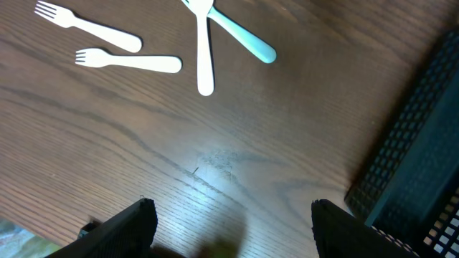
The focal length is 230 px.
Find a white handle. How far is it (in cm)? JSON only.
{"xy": [128, 41], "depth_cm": 33.0}
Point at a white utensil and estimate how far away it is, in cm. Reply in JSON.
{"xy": [93, 57], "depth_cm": 33.6}
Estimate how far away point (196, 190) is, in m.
0.336
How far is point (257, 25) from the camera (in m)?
0.316
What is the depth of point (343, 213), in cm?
7.7
